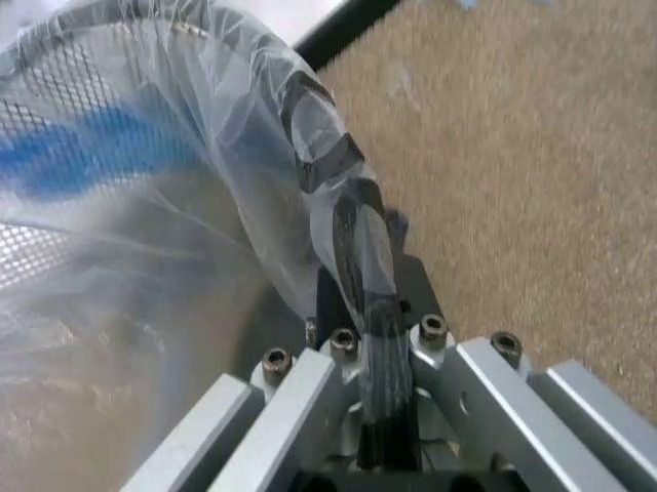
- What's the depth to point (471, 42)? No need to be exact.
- About 42 centimetres.
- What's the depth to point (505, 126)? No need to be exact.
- About 39 centimetres.
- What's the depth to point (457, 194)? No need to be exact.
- About 39 centimetres.
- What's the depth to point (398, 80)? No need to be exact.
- About 45 centimetres.
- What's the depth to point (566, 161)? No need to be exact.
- About 36 centimetres.
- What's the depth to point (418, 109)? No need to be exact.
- About 43 centimetres.
